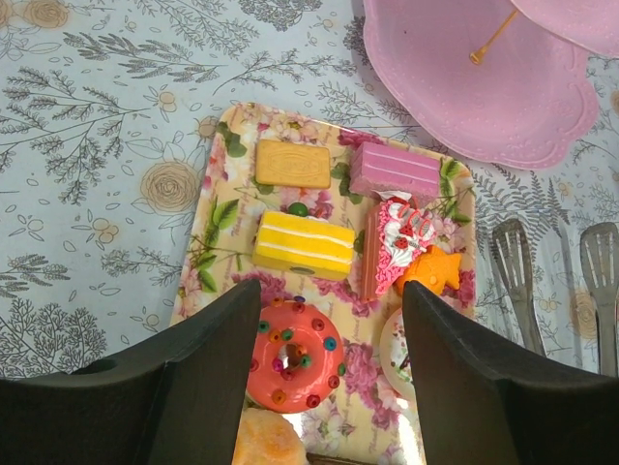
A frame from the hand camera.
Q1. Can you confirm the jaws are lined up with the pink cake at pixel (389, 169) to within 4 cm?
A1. no

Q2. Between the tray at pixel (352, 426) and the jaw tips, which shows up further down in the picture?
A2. The tray at pixel (352, 426) is further down in the picture.

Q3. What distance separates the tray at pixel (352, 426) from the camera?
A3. Looks like 27.7 cm.

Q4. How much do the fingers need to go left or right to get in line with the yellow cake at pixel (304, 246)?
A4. Estimate: 2.1 cm left.

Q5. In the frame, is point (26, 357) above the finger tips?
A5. No.

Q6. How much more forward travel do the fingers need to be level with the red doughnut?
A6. Roughly 2.9 cm ahead of the tips.

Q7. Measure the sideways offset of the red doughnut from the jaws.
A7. Just about 2.2 cm left.

